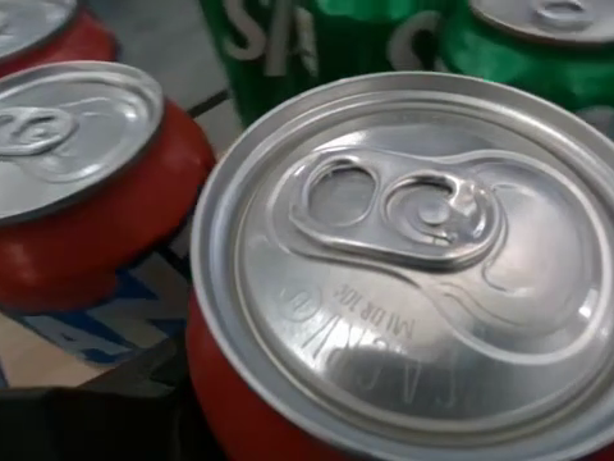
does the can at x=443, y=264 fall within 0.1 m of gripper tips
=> Yes.
